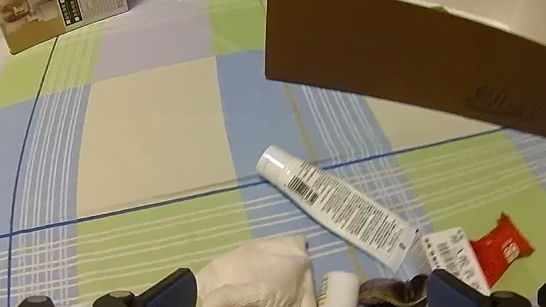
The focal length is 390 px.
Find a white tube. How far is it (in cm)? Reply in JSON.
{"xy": [356, 218], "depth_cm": 30.1}
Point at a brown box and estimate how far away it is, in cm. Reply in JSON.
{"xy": [410, 15], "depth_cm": 30.0}
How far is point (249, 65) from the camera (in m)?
0.399
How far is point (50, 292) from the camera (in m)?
0.241
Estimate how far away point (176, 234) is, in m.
0.285
